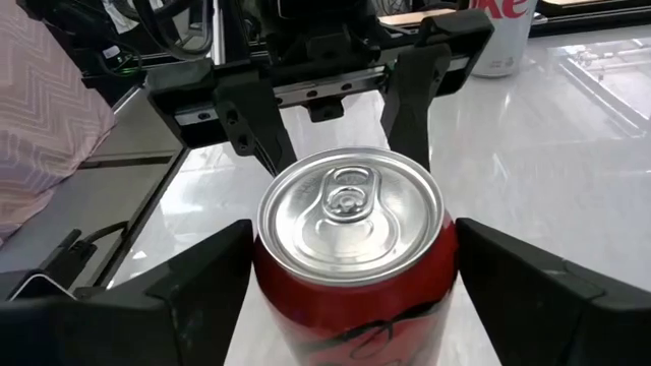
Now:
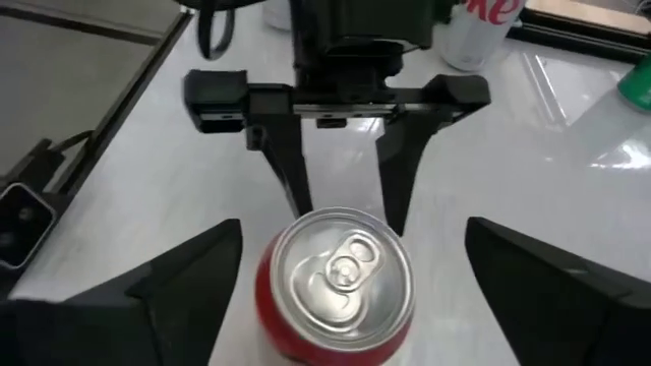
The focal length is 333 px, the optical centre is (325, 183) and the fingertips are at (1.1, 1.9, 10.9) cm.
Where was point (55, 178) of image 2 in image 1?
[89, 271]
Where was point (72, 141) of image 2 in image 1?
[105, 231]
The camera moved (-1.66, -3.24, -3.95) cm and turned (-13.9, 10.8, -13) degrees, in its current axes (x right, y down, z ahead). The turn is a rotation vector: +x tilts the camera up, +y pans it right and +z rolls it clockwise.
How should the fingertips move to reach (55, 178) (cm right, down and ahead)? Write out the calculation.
In image 1: (89, 271)
Lens distortion: small
Corrected for the turn = (89, 271) rotated by (13.9, -10.8, 13) degrees = (-23, 125)
Shift in x = -23 − 55 = -78 px
Pixels from centre = -23 − 325 = -348 px
Depth = (focal length × move right − pixels from centre × move ahead) ÷ shift = (333 × (-1.66) − (-348) × (-3.95)) ÷ (-78) = (-552.78 − 1374.6) ÷ (-78) = -1927.38 ÷ (-78) = 24.7 cm
Right of the camera ≈ -20.3 cm
Down from the camera ≈ -0.3 cm
Offset = (right, down, depth) − fingertips = (-20.3, -0.3, 24.7) − (1.1, 1.9, 10.9) = (-21.4, -2.2, 13.8) cm
Between the fingers? no
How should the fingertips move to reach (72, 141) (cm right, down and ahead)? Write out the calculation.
In image 1: (105, 231)
Lens distortion: small
Corrected for the turn = (105, 231) rotated by (13.9, -10.8, 13) degrees = (0, 83)
Shift in x = 0 − 72 = -72 px
Pixels from centre = 0 − 325 = -325 px
Depth = (focal length × move right − pixels from centre × move ahead) ÷ shift = (333 × (-1.66) − (-325) × (-3.95)) ÷ (-72) = (-552.78 − 1283.75) ÷ (-72) = -1836.53 ÷ (-72) = 25.5 cm
Right of the camera ≈ -19.6 cm
Down from the camera ≈ -3.2 cm
Offset = (right, down, depth) − fingertips = (-19.6, -3.2, 25.5) − (1.1, 1.9, 10.9) = (-20.7, -5.1, 14.6) cm
Between the fingers? no
